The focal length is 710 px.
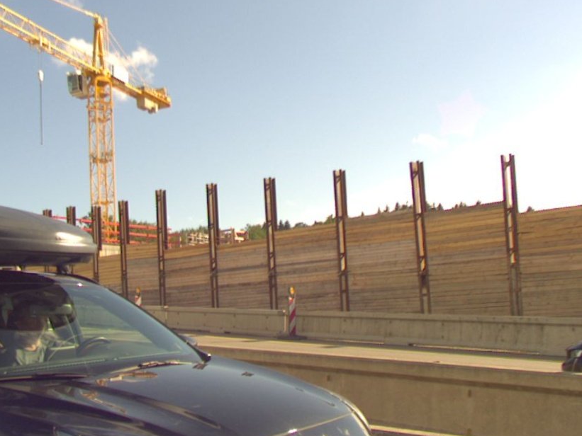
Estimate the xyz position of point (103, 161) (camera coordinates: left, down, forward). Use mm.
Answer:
(20571, -6059, 76125)

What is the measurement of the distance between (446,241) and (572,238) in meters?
3.88

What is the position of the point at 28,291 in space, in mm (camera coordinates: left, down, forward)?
(1747, 469, 4495)

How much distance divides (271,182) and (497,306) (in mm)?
10218

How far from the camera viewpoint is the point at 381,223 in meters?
27.0

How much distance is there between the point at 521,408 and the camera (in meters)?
6.00

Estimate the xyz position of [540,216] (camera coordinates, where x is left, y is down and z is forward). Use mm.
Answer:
(-7807, 45, 24220)

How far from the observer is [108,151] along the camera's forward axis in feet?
249

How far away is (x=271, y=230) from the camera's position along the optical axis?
29612 millimetres

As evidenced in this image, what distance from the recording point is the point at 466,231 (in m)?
25.4

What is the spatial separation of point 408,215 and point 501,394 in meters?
20.6

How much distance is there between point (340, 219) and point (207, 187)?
665cm

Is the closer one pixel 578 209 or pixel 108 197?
pixel 578 209

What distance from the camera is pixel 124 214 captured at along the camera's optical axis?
34.2 meters

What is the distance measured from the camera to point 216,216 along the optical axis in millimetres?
31311

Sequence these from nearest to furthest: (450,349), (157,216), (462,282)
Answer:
(450,349), (462,282), (157,216)

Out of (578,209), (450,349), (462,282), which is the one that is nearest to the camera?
(450,349)

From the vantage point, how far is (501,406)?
610cm

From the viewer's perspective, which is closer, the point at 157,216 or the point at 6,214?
the point at 157,216

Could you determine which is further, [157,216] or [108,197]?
[108,197]

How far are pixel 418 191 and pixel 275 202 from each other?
6.23m

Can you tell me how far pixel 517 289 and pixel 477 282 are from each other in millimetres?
1300

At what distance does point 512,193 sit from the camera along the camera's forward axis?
24734 millimetres
